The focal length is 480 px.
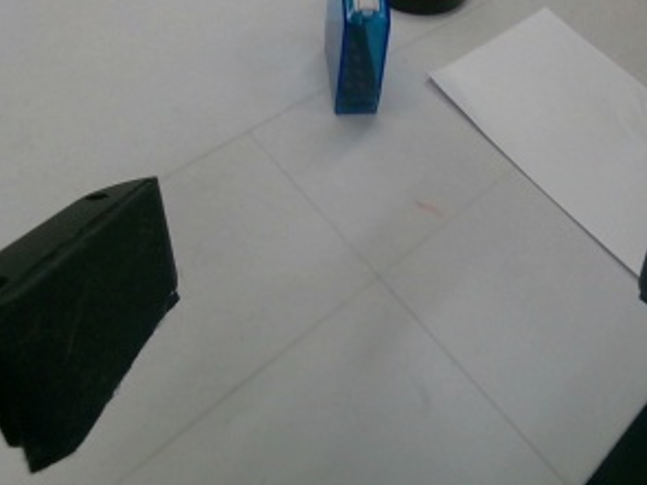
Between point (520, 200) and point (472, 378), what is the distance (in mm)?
88

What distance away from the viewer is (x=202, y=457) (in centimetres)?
16.2

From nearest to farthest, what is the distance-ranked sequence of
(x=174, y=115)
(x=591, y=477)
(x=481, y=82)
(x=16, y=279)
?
(x=16, y=279), (x=591, y=477), (x=174, y=115), (x=481, y=82)

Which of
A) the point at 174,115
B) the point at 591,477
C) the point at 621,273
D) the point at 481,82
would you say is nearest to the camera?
the point at 591,477

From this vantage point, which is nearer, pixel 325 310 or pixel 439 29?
pixel 325 310

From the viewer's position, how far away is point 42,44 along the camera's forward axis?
241mm

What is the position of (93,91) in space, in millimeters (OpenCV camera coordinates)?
(-105, -70, 230)

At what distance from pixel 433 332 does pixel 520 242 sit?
60 millimetres

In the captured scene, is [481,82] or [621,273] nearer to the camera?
[621,273]

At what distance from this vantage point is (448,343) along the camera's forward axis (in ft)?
0.599

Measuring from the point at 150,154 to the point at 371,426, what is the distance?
0.479 ft

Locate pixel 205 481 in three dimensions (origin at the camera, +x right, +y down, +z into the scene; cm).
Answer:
(-3.8, 7.8, 15.9)

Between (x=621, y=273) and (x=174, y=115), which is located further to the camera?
(x=174, y=115)

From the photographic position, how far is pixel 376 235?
7.97 inches

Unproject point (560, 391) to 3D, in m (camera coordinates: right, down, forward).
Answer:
(0.092, 0.058, 0.176)

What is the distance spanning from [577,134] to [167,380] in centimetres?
22.1

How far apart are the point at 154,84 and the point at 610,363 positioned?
0.237m

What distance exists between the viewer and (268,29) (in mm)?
255

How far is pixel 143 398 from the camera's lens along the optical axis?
0.170m

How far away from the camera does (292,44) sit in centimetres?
25.0

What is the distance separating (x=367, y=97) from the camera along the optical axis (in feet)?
0.732

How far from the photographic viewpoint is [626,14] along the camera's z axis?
280mm

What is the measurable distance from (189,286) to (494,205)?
136 mm
